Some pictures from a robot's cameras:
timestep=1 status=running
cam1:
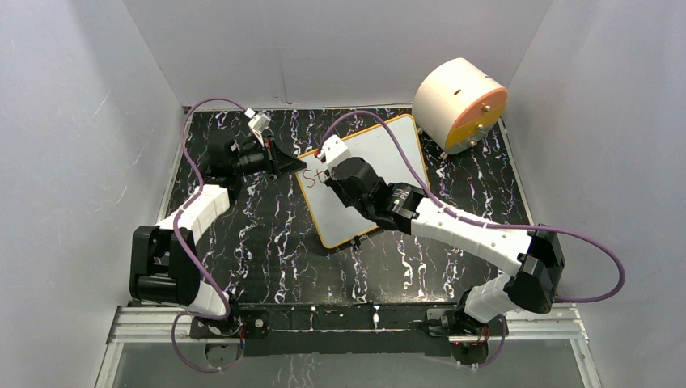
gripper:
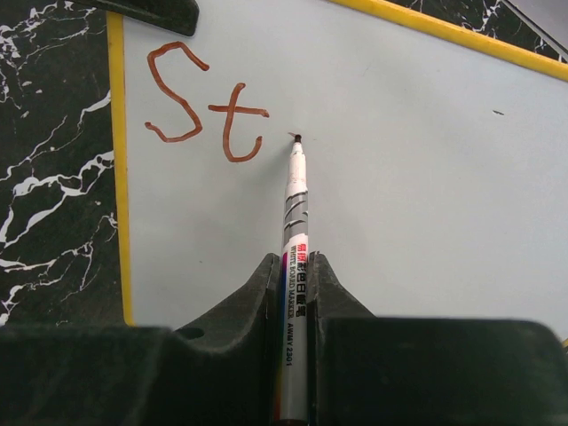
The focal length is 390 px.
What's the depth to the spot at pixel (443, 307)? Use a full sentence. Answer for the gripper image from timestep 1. The camera depth at the spot at pixel (443, 307) is 290 millimetres.
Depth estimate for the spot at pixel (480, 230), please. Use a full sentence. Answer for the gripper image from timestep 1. The depth of the spot at pixel (480, 230) is 234 millimetres.
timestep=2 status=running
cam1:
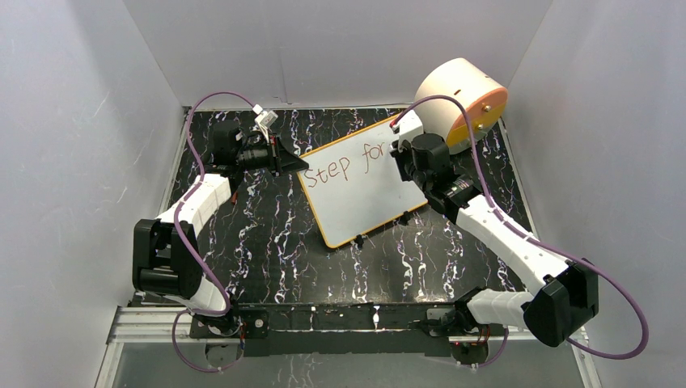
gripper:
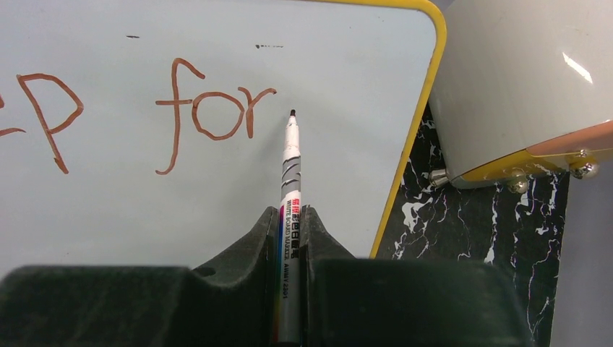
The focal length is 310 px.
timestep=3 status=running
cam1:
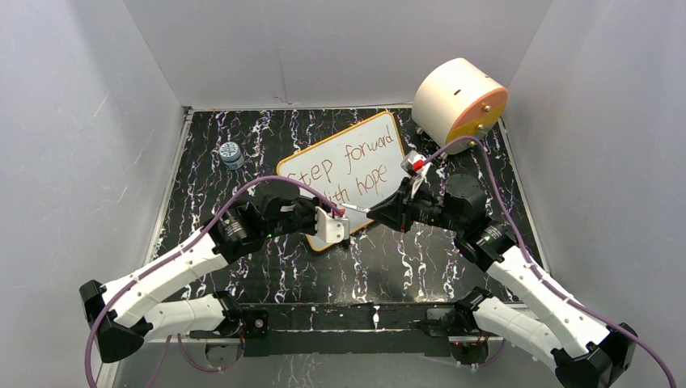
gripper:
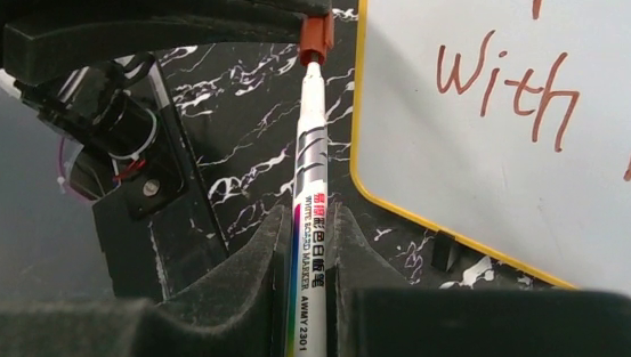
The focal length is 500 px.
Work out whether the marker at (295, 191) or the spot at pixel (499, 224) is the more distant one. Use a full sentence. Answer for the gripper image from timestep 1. Out of the marker at (295, 191) and the spot at pixel (499, 224), the one further from the camera is the spot at pixel (499, 224).
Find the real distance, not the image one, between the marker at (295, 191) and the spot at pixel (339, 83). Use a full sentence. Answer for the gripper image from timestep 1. The distance from the marker at (295, 191) to the spot at pixel (339, 83) is 58 millimetres.
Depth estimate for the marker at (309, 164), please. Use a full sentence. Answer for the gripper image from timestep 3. The camera depth at the marker at (309, 164) is 151 millimetres.
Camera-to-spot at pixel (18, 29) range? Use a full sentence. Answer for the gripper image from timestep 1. The distance between the lens and the spot at pixel (18, 29) is 358 millimetres.
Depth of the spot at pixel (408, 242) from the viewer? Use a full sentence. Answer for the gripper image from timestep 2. From the lens, the spot at pixel (408, 242) is about 397 millimetres away.
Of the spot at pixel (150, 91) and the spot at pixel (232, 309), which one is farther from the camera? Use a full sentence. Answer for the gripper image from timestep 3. Comparing the spot at pixel (232, 309) with the spot at pixel (150, 91), the object at greater depth is the spot at pixel (150, 91).
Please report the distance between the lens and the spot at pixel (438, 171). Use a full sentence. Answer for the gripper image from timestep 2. From the lens, the spot at pixel (438, 171) is about 408 millimetres away.
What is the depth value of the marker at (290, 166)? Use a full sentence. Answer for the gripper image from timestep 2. Measured from the camera, the marker at (290, 166) is 157 millimetres away.
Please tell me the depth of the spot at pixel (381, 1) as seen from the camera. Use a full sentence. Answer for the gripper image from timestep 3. Relative to the camera, the spot at pixel (381, 1) sits at a depth of 318 millimetres.
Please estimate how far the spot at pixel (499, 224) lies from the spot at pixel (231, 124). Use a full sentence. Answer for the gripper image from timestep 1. From the spot at pixel (499, 224) to the spot at pixel (231, 124) it is 172 millimetres.
